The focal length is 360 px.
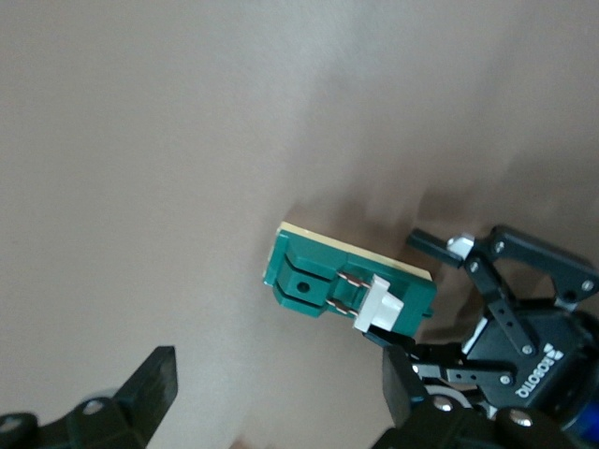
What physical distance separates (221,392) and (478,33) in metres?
0.352

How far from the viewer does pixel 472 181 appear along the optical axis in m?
0.251

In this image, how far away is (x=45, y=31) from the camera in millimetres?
252

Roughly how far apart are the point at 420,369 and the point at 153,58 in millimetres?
279

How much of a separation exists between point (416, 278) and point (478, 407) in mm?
90

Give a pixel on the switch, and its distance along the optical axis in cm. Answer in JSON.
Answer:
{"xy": [346, 280], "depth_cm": 24.6}

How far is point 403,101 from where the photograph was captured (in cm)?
23.9

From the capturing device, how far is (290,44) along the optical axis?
0.236 meters

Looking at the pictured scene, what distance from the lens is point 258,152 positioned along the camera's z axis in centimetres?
26.1

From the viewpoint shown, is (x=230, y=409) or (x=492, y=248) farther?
(x=230, y=409)

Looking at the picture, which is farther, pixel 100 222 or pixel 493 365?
pixel 100 222

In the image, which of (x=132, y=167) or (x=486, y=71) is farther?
(x=132, y=167)

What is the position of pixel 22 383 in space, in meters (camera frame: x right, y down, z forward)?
(-0.283, 0.160, 0.365)

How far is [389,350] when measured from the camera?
0.140 metres

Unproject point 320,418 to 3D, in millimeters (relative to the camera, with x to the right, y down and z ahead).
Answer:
(17, 179, 334)

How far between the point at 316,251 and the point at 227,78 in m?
0.133

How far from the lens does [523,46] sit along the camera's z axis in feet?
0.725

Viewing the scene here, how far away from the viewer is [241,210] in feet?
0.909
